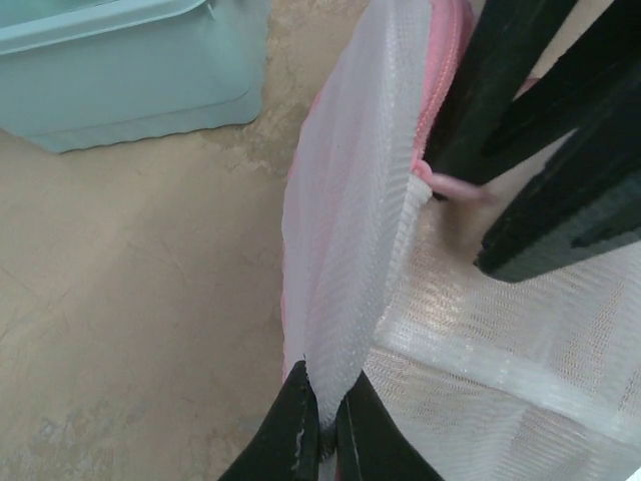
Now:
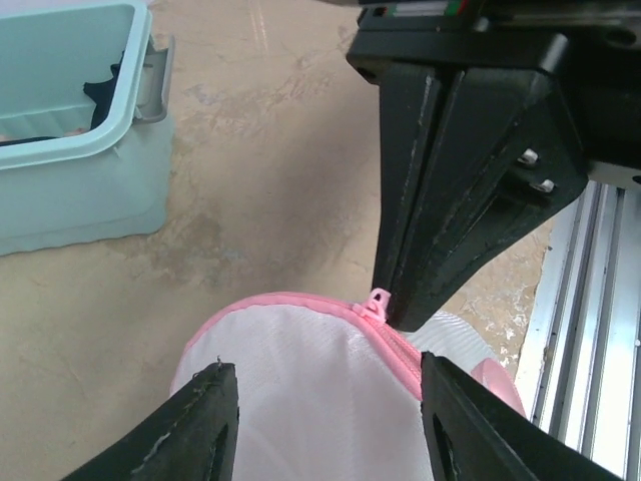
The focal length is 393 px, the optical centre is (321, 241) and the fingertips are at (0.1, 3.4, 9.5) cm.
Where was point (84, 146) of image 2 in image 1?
[176, 1]
